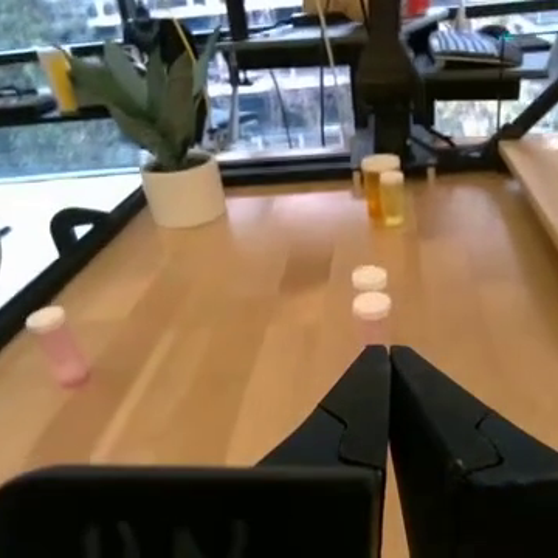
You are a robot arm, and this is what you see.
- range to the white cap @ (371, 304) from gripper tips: 0.239 m.
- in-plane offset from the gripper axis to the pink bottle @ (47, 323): Left 0.227 m and down 0.096 m.
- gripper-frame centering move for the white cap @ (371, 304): Right 0.009 m and down 0.076 m.
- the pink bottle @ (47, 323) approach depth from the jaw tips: 0.236 m.
